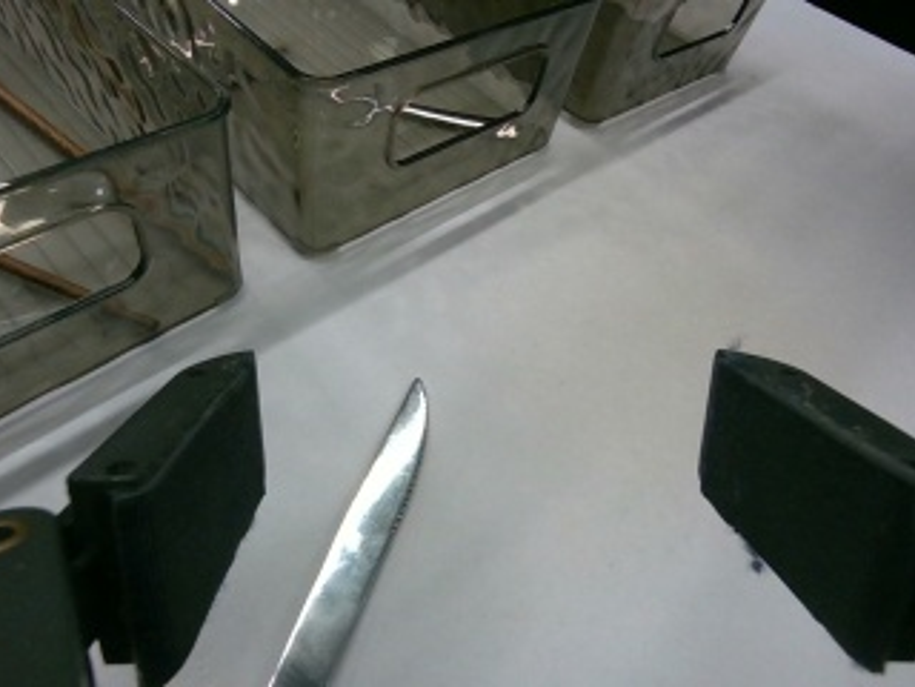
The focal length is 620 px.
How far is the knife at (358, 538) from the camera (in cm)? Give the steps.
Actual size ≈ 1.5 cm
Edge pixels: (339, 530), (386, 551)
Apparent size = √((386 − 339)² + (551 − 530)²) = 51 px
Distance = focal length × actual size / apparent size = 620 × 1.5 / 51 = 18.2 cm
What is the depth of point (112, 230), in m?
0.233
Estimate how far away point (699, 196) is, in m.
0.310
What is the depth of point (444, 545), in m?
0.183
